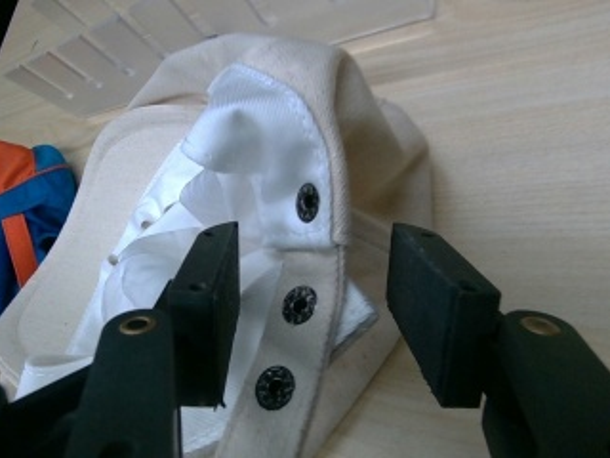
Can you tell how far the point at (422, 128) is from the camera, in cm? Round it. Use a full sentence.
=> The point at (422, 128) has a depth from the camera of 19 cm.
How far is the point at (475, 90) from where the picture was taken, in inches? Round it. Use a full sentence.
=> Relative to the camera, the point at (475, 90) sits at a depth of 7 in.
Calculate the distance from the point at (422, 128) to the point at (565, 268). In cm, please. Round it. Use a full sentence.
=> Between the point at (422, 128) and the point at (565, 268), the distance is 8 cm.
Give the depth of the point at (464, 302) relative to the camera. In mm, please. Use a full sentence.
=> The point at (464, 302) sits 70 mm from the camera.
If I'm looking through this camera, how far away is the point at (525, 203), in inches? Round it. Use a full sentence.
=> The point at (525, 203) appears at a camera distance of 6 in.
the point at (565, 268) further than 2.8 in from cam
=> Yes
